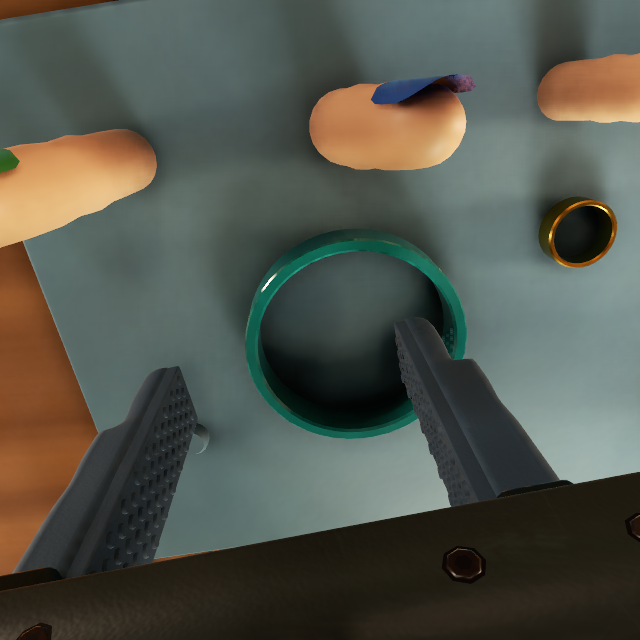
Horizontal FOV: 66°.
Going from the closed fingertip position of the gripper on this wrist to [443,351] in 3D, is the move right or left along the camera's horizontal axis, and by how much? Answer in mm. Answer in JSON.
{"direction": "right", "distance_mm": 40}

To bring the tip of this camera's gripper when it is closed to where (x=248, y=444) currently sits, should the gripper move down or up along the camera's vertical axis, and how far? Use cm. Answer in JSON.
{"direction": "down", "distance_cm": 3.2}

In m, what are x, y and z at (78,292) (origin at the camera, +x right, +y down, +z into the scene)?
(-0.080, -0.009, 0.162)

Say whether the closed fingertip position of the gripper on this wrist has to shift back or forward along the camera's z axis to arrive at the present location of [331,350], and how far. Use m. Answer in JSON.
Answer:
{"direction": "forward", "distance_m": 0.023}

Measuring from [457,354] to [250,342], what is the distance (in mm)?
68

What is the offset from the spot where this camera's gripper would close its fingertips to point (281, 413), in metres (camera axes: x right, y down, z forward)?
(-0.005, 0.016, 0.016)

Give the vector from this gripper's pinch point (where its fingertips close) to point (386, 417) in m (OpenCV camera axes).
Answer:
(0.032, 0.019, 0.023)

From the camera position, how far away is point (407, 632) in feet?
0.162

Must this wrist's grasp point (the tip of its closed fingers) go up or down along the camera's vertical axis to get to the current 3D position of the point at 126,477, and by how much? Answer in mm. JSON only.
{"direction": "down", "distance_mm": 17}

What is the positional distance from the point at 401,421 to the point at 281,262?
0.069 meters

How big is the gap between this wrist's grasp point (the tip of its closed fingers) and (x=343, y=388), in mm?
35

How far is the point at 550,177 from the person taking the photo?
15.4 centimetres

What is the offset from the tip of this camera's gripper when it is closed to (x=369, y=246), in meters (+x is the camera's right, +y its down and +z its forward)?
(0.023, -0.038, -0.006)

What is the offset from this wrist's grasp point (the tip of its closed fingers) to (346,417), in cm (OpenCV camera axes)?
(1.8, 2.0, 2.7)

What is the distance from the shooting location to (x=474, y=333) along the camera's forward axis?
0.573 feet

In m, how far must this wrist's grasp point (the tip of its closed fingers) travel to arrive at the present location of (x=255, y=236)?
0.045

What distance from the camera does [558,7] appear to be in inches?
5.36

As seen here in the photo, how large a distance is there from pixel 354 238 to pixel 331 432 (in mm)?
69

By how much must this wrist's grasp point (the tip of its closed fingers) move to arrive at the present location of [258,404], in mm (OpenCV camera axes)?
(-14, 15, 31)

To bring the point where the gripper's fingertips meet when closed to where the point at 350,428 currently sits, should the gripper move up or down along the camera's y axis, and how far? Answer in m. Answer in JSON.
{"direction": "down", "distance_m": 0.022}
